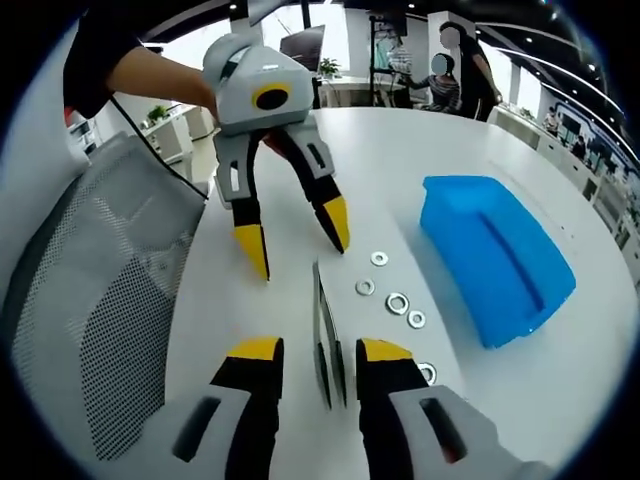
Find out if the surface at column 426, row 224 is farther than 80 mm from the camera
Yes.
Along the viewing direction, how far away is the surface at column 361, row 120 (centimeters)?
51 cm.
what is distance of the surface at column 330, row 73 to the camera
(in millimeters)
2272 mm.
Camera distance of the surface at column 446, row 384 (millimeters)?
105 mm.
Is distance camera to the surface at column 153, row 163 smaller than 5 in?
No.
